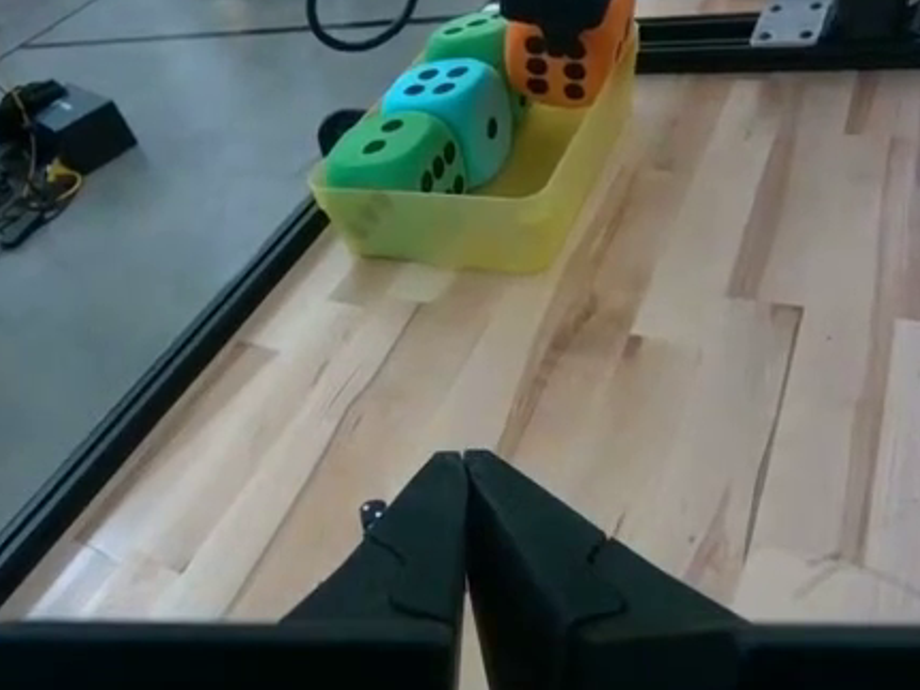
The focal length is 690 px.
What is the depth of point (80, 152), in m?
2.940
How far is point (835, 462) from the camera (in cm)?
32.4
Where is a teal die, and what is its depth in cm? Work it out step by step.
Location: (449, 90)
Edges: (412, 69), (510, 152)
Apparent size = sqrt((510 - 412)^2 + (152 - 69)^2) = 128 px
Physical size ≈ 10.3 cm
Distance = focal length * physical size / apparent size = 690 * 10.3 / 128 = 55.5 cm
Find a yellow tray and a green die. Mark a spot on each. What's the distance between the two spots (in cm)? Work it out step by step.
Yellow tray: pixel (496, 229), depth ≈ 45.7 cm
Green die: pixel (398, 154), depth ≈ 46.8 cm
Offset in the image plane ≈ 8.3 cm
Depth offset = 46.8 - 45.7 = 1.1 cm
Straight-line distance = sqrt(offset in the image plane^2 + depth offset^2) = sqrt(8.3^2 + 1.1^2) = 8.4 cm
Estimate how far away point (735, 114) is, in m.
0.543
